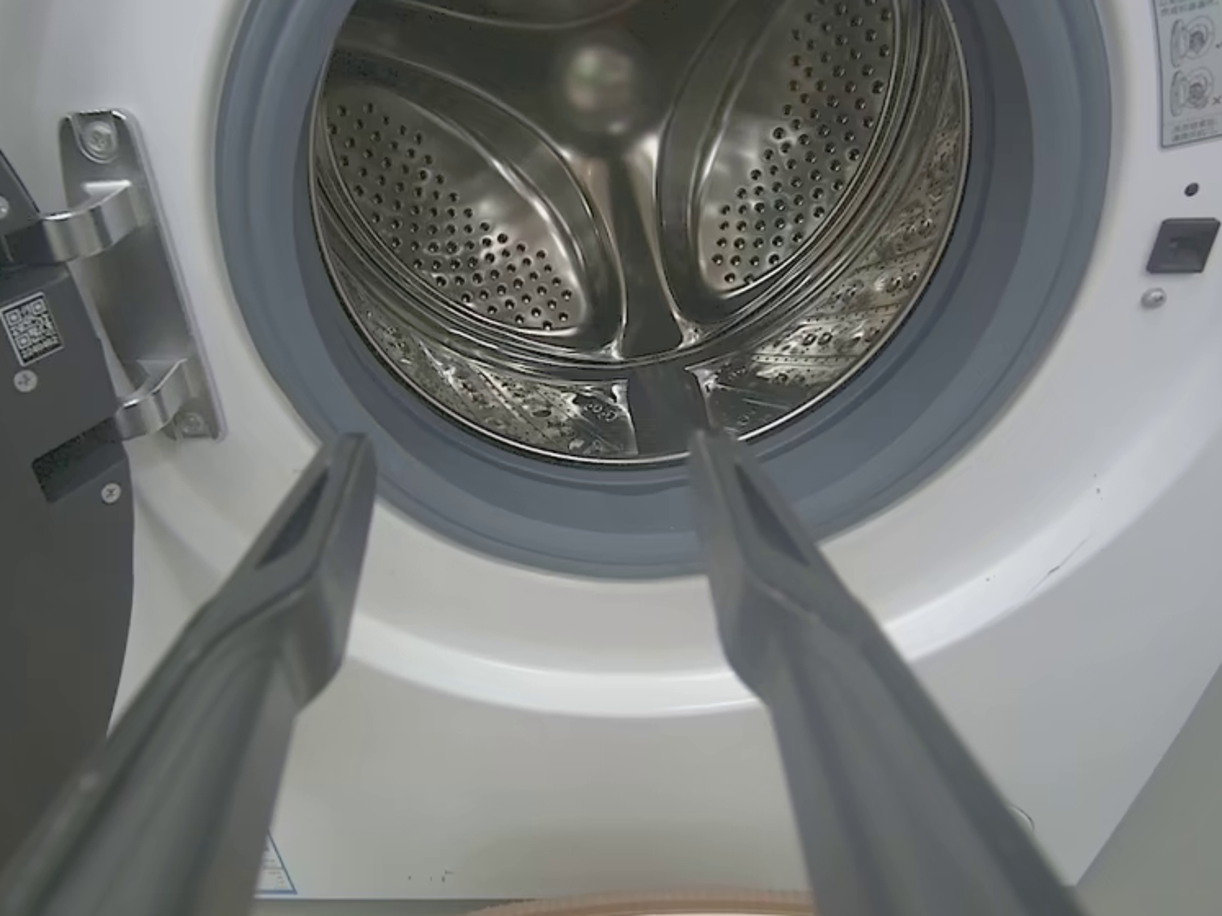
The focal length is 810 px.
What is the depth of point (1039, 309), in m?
0.33
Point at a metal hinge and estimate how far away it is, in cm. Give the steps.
Pixel: (103, 236)
Opposite edges: (60, 153), (143, 435)
Size in the image = √((143 − 60)² + (435 − 153)²) = 294 px
Actual size ≈ 11.1 cm
Depth = focal length × actual size ÷ size in the image = 810 × 11.1 ÷ 294 = 30.6 cm
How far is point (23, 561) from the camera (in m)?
0.28
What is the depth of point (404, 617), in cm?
42.7
